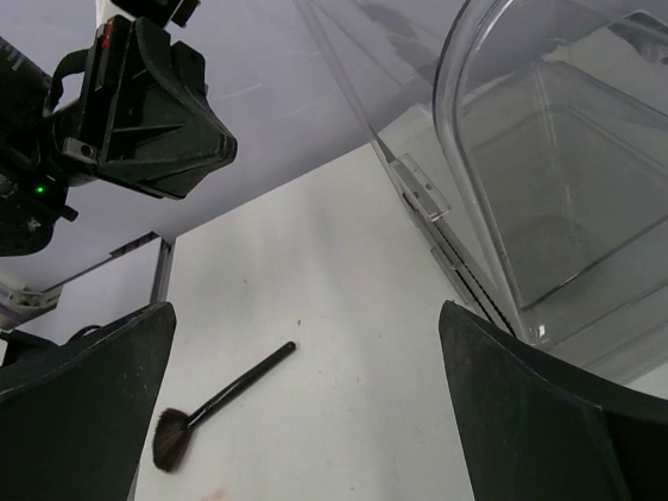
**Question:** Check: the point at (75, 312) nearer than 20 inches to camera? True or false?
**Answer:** false

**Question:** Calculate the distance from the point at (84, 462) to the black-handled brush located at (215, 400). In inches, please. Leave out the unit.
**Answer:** 16.5

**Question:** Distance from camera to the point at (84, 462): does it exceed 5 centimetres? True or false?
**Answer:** true

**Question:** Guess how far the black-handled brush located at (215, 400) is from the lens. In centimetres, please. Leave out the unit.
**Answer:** 48.8

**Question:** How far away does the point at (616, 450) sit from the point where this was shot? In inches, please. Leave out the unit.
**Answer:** 2.4

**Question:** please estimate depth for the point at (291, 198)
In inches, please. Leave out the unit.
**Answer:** 26.0

